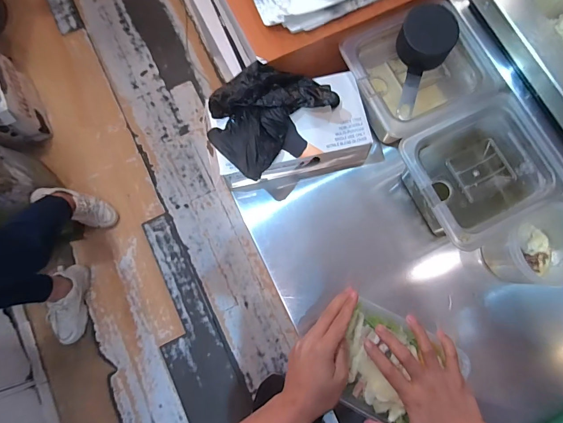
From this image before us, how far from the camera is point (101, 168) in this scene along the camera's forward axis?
56.30 inches

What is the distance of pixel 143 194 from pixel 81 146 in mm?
352

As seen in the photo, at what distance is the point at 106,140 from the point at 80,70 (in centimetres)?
35.0

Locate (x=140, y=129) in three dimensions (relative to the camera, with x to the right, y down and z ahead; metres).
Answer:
(-0.572, -0.336, 1.435)

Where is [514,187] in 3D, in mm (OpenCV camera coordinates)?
(308, -32, 405)

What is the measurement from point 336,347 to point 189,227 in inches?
41.27

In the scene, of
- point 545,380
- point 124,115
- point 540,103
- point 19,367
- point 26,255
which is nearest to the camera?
point 540,103

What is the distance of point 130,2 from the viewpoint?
158.9cm

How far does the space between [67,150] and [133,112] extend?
30.7 cm

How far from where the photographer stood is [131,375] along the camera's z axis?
122.8cm

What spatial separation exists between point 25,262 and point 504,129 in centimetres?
113.2

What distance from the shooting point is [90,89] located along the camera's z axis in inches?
59.11

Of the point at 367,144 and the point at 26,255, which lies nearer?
the point at 367,144

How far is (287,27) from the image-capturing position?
1.368ft

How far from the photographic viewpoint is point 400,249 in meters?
0.49

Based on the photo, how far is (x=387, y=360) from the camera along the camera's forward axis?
0.38m

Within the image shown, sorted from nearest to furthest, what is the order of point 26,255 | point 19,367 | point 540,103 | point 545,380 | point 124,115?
point 540,103
point 545,380
point 26,255
point 19,367
point 124,115

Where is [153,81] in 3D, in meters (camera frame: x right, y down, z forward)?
(-0.539, -0.555, 1.489)

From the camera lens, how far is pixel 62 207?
1.16 meters

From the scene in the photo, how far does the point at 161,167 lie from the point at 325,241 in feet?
3.49

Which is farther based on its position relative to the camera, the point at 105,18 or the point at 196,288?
the point at 105,18

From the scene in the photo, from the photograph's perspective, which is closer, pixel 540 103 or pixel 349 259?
pixel 540 103

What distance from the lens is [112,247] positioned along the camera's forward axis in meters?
1.34
